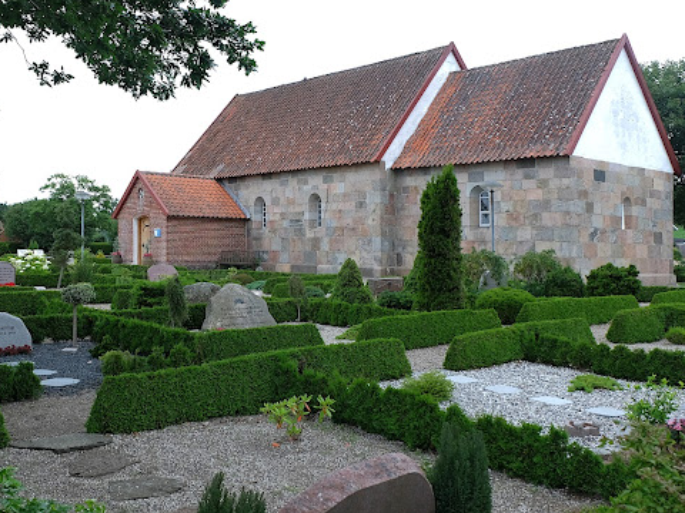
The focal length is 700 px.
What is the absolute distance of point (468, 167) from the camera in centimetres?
2000

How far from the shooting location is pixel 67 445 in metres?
6.08

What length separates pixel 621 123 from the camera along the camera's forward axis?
65.8 feet

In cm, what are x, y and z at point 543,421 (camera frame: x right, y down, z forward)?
(204, 168, 716)

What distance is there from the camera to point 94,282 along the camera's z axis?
63.2 ft

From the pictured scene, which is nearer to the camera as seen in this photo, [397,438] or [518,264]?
[397,438]

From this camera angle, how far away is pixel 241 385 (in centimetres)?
751

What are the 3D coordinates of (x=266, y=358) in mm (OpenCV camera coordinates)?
(-856, 1143, 7814)

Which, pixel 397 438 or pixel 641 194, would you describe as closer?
pixel 397 438

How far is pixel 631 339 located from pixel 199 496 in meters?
9.01

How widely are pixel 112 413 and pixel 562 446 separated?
158 inches

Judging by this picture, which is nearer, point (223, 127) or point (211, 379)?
point (211, 379)

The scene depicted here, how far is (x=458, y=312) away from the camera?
12.2 metres

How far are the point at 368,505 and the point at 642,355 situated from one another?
6669 mm

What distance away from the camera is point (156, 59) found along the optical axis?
723cm

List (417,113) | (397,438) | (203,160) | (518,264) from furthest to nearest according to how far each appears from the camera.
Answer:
(203,160)
(417,113)
(518,264)
(397,438)

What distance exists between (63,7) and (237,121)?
22927mm

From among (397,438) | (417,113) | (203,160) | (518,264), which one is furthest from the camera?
(203,160)

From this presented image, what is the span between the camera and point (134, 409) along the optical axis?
6.66m

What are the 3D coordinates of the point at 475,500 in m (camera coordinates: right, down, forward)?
(0.81, 1.49, 4.26)

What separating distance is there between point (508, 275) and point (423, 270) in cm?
568

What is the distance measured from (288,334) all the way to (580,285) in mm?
8872

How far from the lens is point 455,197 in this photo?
13313 mm
